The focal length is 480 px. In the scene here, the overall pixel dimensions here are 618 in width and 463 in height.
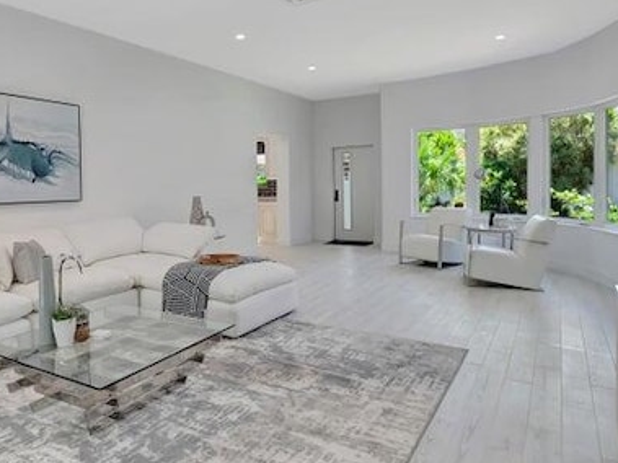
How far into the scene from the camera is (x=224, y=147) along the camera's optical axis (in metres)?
6.91

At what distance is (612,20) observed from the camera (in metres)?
5.35

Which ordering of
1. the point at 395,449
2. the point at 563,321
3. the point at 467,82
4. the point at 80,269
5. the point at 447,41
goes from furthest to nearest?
the point at 467,82
the point at 447,41
the point at 563,321
the point at 80,269
the point at 395,449

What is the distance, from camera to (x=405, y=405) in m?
2.87

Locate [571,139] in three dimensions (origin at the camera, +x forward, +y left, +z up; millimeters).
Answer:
(6711, -3350, 1235)

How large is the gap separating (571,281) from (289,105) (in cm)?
509

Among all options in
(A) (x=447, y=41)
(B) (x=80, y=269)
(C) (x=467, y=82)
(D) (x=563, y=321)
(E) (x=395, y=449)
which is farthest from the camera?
(C) (x=467, y=82)

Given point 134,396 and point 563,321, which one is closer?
point 134,396

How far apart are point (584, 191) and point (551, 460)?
198 inches

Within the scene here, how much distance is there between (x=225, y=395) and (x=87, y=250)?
227cm

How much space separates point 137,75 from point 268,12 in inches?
74.4

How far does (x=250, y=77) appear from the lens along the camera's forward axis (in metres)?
7.17

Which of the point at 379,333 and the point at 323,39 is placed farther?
the point at 323,39

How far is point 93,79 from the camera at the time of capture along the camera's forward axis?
4.69 m

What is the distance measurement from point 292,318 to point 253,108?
4271 mm

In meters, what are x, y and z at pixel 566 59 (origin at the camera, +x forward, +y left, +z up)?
(6.42, -3.20, 2.20)

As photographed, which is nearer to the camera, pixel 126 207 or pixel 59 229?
pixel 59 229

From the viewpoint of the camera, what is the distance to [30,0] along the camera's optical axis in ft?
12.1

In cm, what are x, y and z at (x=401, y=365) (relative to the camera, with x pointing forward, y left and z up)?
(342, -59, -88)

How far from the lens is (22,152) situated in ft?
13.1

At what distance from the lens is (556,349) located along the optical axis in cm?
386

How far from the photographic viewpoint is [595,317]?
4723 millimetres

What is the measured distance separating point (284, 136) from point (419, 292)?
4.21 metres
